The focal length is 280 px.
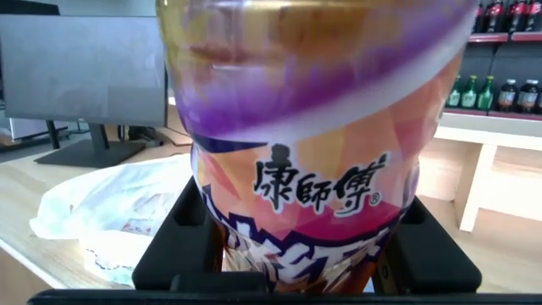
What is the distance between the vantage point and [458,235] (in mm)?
463

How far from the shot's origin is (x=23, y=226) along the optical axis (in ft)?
1.637

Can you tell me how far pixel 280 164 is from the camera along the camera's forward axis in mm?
60

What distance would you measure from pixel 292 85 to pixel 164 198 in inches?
21.81

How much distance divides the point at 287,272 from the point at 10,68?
41.17 inches

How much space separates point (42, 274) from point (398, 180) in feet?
1.689

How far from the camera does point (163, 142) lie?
901 millimetres

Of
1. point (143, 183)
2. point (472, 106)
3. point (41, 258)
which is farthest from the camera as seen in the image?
point (472, 106)

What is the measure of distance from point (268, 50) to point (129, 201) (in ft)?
1.829

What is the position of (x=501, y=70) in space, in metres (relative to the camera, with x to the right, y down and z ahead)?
(1.378, -0.487, 1.654)

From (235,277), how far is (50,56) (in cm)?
95.7

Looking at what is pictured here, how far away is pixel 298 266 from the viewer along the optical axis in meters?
0.073

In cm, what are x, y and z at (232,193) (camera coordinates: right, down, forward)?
(-1.0, 1.0, 6.9)

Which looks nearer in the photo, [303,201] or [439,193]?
[303,201]

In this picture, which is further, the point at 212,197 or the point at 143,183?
the point at 143,183

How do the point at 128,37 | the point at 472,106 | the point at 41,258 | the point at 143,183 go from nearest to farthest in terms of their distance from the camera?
the point at 41,258
the point at 143,183
the point at 128,37
the point at 472,106

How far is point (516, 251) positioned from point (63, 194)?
0.726m

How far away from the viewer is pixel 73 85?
2.466 feet

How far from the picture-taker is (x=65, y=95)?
759 mm

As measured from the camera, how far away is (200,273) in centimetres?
6.4

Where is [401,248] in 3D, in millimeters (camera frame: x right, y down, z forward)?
(35, 26, 74)

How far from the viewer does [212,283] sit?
6.2cm

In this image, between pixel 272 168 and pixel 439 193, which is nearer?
pixel 272 168
